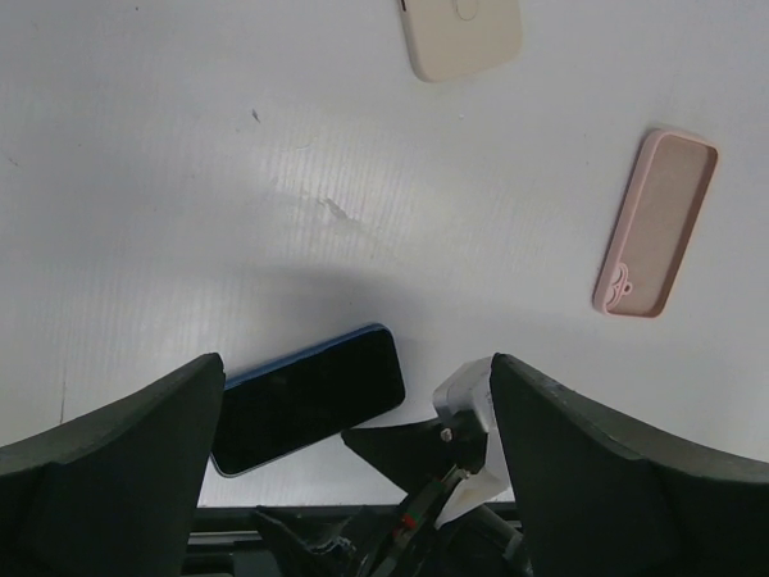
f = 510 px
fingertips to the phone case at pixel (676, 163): 37 cm
